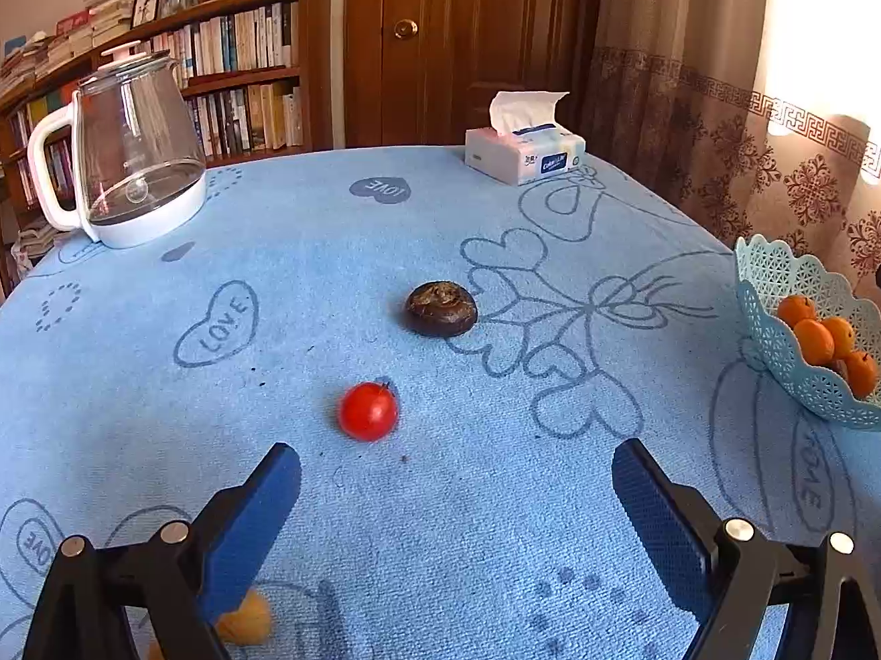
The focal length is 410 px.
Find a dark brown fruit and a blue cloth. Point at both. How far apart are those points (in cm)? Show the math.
Dark brown fruit: pixel (439, 306), depth ≈ 24.1 cm
Blue cloth: pixel (461, 587), depth ≈ 13.9 cm
Gap in the image plane ≈ 11.5 cm
Depth gap = 24.1 − 13.9 = 10.2 cm
Distance = √(gap in the image plane² + depth gap²) = √(11.5² + 10.2²) = 15.4 cm
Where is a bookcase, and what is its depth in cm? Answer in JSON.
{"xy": [305, 4], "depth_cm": 81.3}
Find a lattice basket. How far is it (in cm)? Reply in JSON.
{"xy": [770, 273], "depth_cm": 29.8}
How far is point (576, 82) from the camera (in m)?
1.172
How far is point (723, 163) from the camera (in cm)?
81.8
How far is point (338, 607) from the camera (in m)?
0.128
